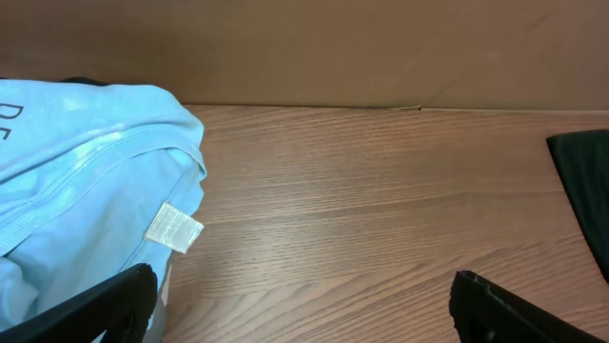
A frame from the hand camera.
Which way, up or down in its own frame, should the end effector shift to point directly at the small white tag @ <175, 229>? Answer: down
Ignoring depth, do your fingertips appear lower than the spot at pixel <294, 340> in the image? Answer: no
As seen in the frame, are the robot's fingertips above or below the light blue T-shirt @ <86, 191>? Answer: below
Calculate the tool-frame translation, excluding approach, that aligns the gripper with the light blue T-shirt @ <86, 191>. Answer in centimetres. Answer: left 14.8 cm / down 3.1 cm
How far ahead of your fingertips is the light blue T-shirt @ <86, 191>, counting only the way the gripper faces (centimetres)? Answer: approximately 11.0 cm
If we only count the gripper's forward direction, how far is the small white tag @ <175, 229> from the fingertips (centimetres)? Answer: approximately 11.8 cm
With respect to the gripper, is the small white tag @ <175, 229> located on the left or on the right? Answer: left
